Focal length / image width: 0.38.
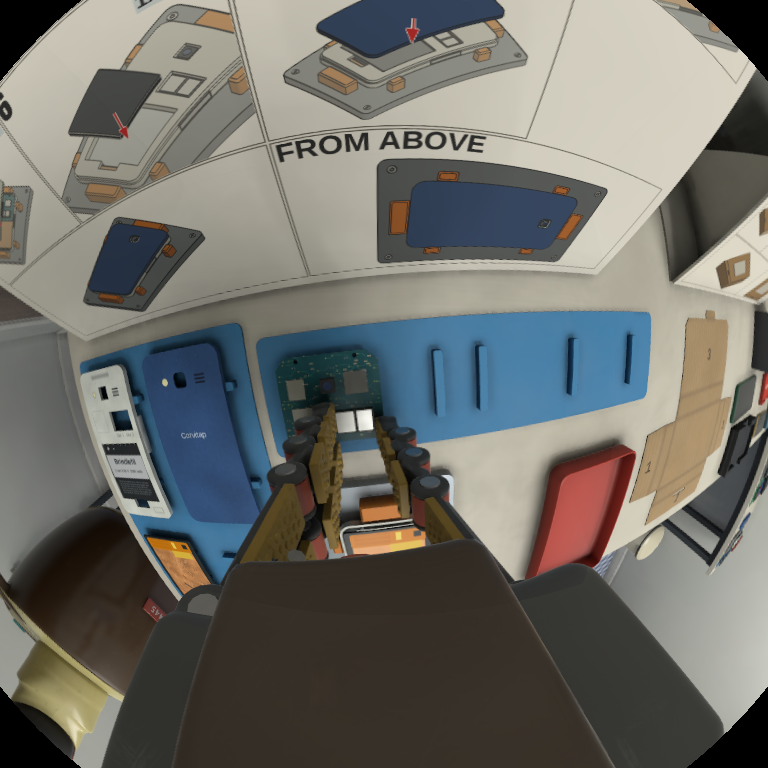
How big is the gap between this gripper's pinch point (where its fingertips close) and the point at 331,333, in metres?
0.07

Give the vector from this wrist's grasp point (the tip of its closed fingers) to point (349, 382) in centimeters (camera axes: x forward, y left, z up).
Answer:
(1.1, 0.6, 3.6)

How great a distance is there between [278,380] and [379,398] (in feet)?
0.21

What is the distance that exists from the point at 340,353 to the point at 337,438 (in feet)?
0.18

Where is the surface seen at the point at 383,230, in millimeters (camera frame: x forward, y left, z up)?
(132, 0, 76)

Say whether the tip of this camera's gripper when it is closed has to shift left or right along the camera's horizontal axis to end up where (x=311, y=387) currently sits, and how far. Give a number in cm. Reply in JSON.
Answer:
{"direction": "left", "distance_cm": 3.0}

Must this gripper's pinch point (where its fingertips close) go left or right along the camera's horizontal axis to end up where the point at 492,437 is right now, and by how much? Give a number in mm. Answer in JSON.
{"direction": "right", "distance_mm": 94}

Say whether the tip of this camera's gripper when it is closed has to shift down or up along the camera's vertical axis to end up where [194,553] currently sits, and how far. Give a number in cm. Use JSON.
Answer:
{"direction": "down", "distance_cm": 12.2}

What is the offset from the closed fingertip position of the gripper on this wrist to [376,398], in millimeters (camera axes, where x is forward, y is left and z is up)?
(16, -10, 27)

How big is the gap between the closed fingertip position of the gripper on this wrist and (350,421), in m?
0.02

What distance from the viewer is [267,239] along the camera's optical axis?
0.12 meters

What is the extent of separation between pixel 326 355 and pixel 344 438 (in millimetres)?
54

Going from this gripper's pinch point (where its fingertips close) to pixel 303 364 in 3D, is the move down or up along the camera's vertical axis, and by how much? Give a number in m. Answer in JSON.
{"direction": "up", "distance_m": 0.047}

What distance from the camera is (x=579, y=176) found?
9.4 centimetres

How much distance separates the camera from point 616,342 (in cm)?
19.4

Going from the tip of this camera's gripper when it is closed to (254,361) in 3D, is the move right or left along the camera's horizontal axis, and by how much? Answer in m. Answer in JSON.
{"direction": "left", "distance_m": 0.070}

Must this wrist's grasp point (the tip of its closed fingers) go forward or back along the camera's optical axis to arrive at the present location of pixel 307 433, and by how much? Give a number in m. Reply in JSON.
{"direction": "back", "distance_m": 0.031}

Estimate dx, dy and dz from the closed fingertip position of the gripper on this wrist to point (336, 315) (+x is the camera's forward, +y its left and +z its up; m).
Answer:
(0.012, 0.015, 0.078)

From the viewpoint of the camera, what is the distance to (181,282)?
0.14 m

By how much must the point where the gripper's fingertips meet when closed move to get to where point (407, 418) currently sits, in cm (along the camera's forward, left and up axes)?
(2.9, -3.0, 1.3)
